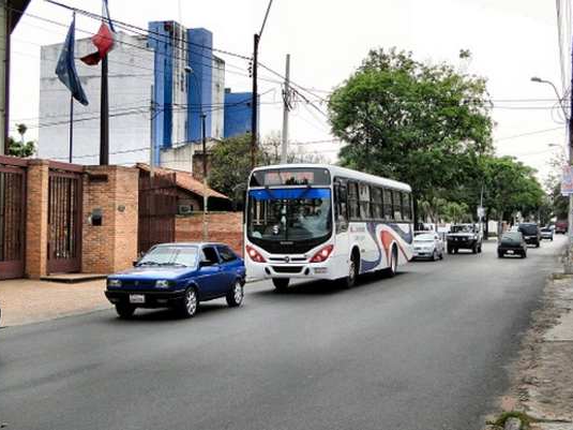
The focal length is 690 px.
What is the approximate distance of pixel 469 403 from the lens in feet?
23.6

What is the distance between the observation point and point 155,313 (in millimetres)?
14641

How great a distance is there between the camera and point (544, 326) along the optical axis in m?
13.2

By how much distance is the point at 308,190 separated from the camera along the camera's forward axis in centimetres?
1896

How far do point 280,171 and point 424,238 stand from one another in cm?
1972

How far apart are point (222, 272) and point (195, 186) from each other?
33.1m

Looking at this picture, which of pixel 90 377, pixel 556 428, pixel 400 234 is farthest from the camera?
pixel 400 234

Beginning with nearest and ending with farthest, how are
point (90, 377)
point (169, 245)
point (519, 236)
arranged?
1. point (90, 377)
2. point (169, 245)
3. point (519, 236)

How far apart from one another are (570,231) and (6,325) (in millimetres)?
20867

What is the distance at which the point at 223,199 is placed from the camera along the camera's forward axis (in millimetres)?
48727

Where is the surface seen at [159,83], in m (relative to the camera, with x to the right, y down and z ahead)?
(-10.60, -10.96, 57.44)

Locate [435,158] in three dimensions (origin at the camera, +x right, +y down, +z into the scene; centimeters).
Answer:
(904, -345, 4180)

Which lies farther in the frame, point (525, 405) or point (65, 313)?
point (65, 313)

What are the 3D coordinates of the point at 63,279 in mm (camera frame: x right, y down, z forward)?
(-6654, 1919, 20651)

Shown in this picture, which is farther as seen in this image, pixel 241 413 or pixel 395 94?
pixel 395 94

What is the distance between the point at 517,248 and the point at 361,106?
1284 cm

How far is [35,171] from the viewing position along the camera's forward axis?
2113 centimetres

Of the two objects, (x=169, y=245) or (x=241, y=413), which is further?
(x=169, y=245)

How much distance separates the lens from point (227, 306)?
16.0 metres

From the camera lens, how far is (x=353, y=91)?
4293 cm

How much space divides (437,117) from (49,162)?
1092 inches

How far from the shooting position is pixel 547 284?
2254 cm

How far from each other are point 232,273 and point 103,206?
29.8 feet
